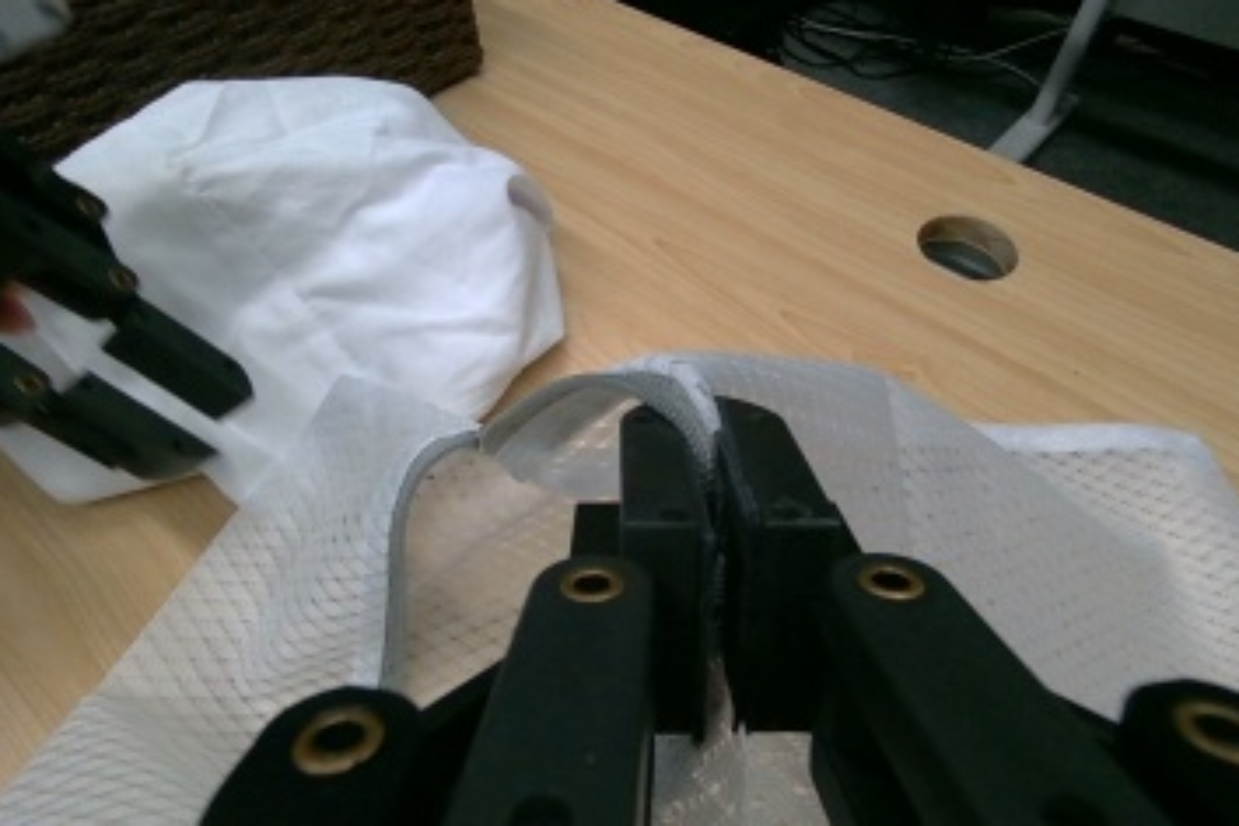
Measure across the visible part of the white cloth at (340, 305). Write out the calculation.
Physical size ~ 17.6 cm
Edge pixels: (95, 140), (487, 404)
Size in the image = sqrt((487 - 95)**2 + (404 - 140)**2) = 473 px
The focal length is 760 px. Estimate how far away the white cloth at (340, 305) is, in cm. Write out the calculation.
Distance from the camera = focal length * physical size / size in the image = 760 * 17.6 / 473 = 28.3 cm
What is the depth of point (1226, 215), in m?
1.388
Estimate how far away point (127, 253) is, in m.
0.280
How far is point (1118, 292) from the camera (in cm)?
36.7
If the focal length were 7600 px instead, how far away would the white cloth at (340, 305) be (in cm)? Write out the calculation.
Distance from the camera = focal length * physical size / size in the image = 7600 * 17.6 / 473 = 282.8 cm
